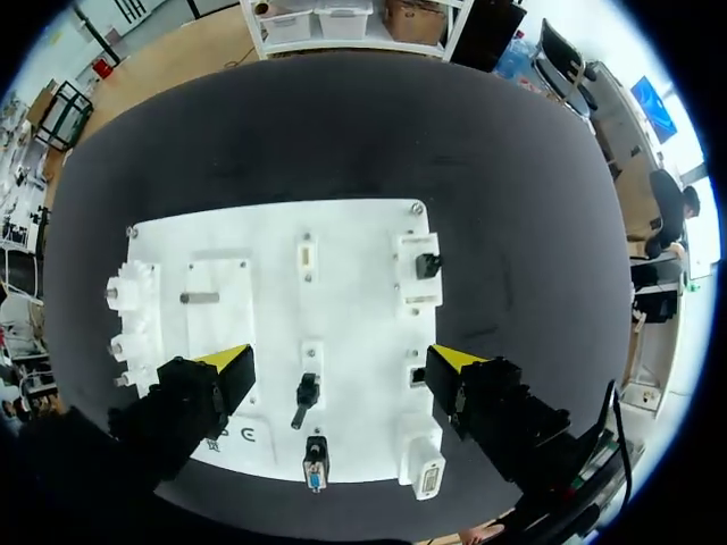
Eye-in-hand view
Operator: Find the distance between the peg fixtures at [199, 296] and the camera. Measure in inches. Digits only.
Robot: 5.5
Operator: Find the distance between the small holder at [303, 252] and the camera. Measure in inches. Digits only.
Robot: 6.5
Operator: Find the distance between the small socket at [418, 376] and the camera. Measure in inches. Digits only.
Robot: 6.0
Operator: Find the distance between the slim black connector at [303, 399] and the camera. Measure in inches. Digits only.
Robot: 4.9
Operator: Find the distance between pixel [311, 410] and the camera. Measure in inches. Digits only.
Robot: 6.4
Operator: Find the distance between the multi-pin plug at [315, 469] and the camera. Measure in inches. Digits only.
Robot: 4.6
